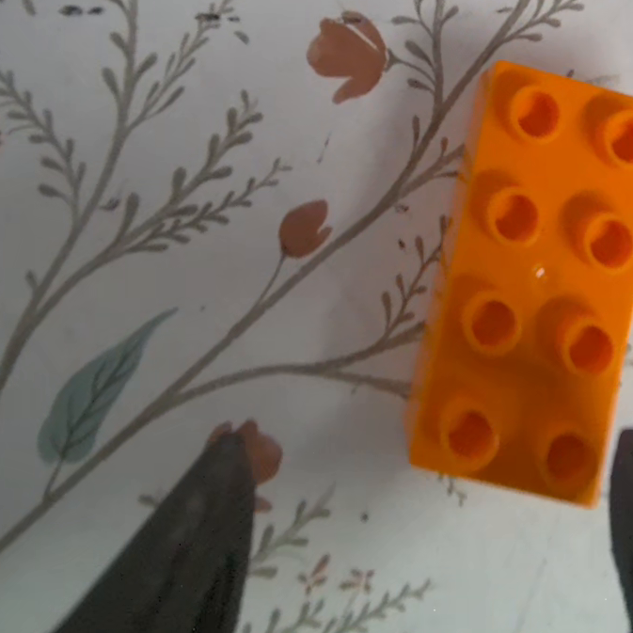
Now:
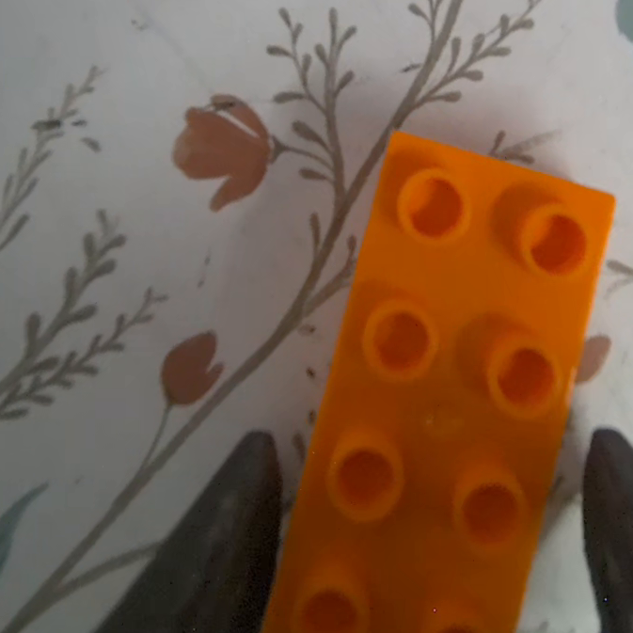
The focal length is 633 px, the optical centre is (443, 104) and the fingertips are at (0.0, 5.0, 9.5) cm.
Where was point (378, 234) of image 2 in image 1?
[490, 132]
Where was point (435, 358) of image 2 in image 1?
[543, 228]
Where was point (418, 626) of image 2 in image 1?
[535, 438]
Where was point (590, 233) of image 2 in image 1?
out of view
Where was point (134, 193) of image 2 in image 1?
[272, 81]
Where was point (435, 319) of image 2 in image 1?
[540, 198]
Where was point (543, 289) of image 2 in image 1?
[623, 177]
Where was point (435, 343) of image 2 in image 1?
[541, 216]
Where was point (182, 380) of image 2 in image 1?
[296, 237]
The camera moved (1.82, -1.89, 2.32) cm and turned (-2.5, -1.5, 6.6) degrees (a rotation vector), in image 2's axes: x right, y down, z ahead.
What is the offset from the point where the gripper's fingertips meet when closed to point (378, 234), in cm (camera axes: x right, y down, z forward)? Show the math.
In image 1: (490, 132)
Lens distortion: small
With the camera's turn undone = (490, 132) rotated by (2.5, 1.5, -6.6) degrees = (508, 98)
Shift in y = 98 - 234 = -136 px
Pixels from centre = 98 - 104 = -6 px
Depth = (focal length · move down - pixels from centre · move ahead) / shift = (633 · (-1.89) - (-6) · 2.32) / (-136) = (-1196.37 - (-13.92)) / (-136) = -1182.45 / (-136) = 8.7 cm
Right of the camera = (x - centre x) · depth / focal length = (378 - 443) · 8.7 / 633 = -0.9 cm
Down from the camera = (y - centre y) · depth / focal length = (234 - 104) · 8.7 / 633 = 1.8 cm
Offset = (right, down, depth) - fingertips = (-0.9, 1.8, 8.7) - (0.0, 5.0, 9.5) = (-0.9, -3.2, -0.8) cm
Between the fingers? no
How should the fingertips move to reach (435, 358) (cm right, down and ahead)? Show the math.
In image 1: (543, 228)
Lens distortion: small
With the camera's turn undone = (543, 228) rotated by (2.5, 1.5, -6.6) degrees = (571, 187)
Shift in y = 187 - 358 = -171 px
Pixels from centre = 187 - 104 = 83 px
Depth = (focal length · move down - pixels from centre · move ahead) / shift = (633 · (-1.89) - 83 · 2.32) / (-171) = (-1196.37 - 192.56) / (-171) = -1388.93 / (-171) = 8.1 cm
Right of the camera ≈ -0.1 cm
Down from the camera ≈ 3.1 cm
Offset = (right, down, depth) - fingertips = (-0.1, 3.1, 8.1) - (0.0, 5.0, 9.5) = (-0.1, -1.9, -1.4) cm
Between the fingers? no
